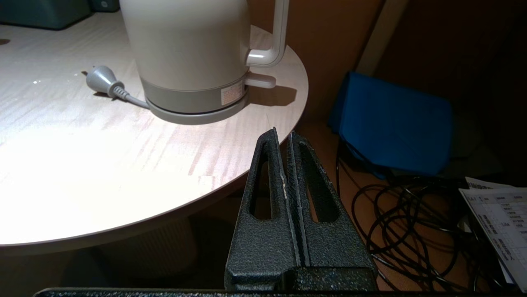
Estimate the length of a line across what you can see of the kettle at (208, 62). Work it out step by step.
Physical size ≈ 16.1 cm
Edge pixels: (136, 62), (278, 62)
Size in pixels = 278 - 136 = 142 px
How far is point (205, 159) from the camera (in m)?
0.28
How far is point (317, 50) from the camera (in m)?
0.73
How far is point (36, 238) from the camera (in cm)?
21.6
